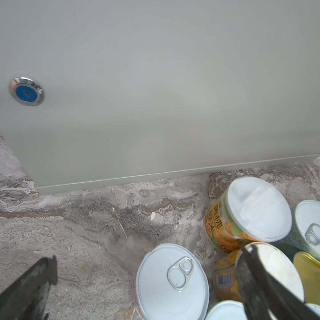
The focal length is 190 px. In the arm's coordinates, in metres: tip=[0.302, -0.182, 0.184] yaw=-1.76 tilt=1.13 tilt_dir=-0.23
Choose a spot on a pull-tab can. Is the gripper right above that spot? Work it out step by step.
Pull-tab can: at (171, 281)
Where the gripper would land: (128, 295)
Offset right in the picture ≈ 0.043 m
Offset up in the picture ≈ 0.006 m
Picture right, in the arm's axes = (cos(yaw), sin(yaw)) = (cos(-1.76), sin(-1.76)) = (-0.188, -0.982)
Picture up, in the arm's axes = (-sin(yaw), cos(yaw)) = (0.982, -0.188)
Move = offset right × picture right + offset up × picture up = 0.043 × (-0.188, -0.982) + 0.006 × (0.982, -0.188) = (-0.002, -0.043) m
Target = tip + move = (0.302, -0.182) + (-0.002, -0.043) = (0.300, -0.225) m
Distance to move = √((-0.002)² + (-0.043)²) = 0.043 m
Lined up (within 0.02 m)? 0.043 ≥ 0.02, so no
